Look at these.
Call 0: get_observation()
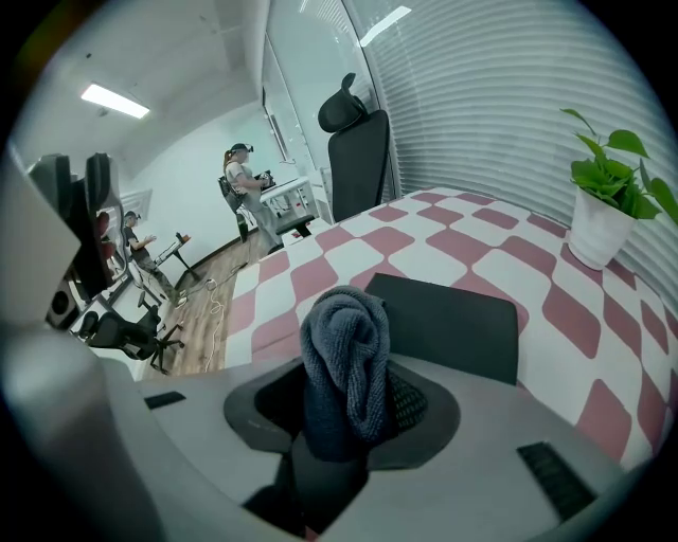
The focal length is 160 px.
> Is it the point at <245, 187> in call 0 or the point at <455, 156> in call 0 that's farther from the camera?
point at <245, 187> in call 0
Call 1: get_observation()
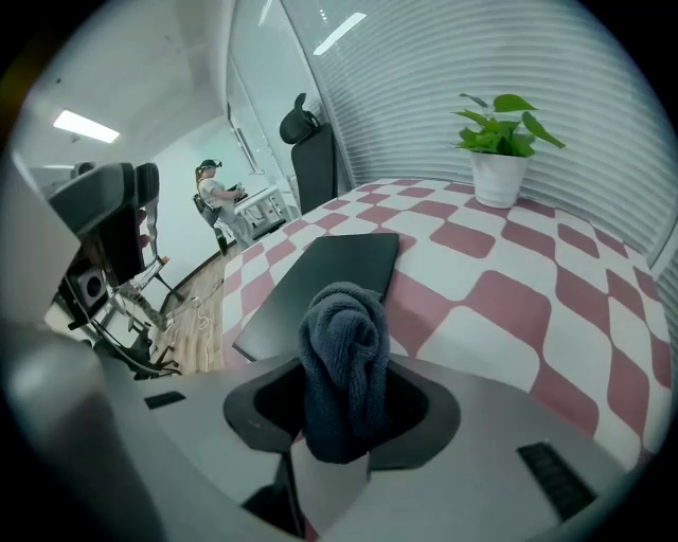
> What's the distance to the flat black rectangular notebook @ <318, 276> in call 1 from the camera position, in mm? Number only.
206
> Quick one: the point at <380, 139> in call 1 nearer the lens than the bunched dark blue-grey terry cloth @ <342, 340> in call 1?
nope
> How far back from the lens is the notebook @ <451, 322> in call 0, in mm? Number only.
114
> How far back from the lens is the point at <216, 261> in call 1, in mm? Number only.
2975
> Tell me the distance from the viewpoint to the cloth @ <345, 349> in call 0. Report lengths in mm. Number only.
76
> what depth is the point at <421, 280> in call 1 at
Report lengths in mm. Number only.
164
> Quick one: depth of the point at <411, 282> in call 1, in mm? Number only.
166
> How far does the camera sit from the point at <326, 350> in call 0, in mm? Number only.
79
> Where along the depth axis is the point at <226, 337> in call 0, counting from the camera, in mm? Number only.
1228
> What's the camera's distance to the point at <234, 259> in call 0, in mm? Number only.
2614
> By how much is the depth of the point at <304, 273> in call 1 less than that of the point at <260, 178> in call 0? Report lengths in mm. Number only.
1527
